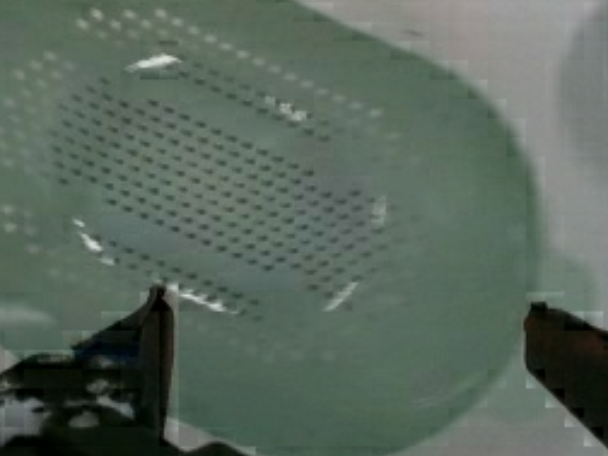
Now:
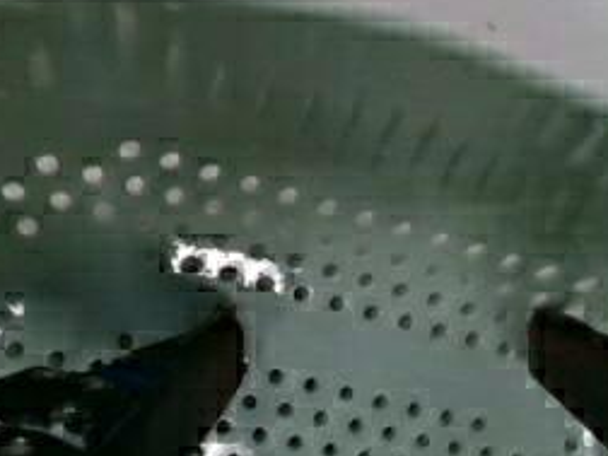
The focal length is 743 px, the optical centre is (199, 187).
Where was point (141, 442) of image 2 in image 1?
on the gripper
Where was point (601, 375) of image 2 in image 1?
on the gripper
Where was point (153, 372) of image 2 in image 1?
on the gripper
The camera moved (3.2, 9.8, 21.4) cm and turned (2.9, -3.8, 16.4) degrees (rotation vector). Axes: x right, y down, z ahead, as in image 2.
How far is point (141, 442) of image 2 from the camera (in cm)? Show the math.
Same point in image 1: it moves with the camera, so can't triangulate
Depth by eye ≈ 10.1 cm
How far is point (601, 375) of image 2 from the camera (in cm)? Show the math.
Same point in image 1: it moves with the camera, so can't triangulate
Depth by eye ≈ 14.0 cm
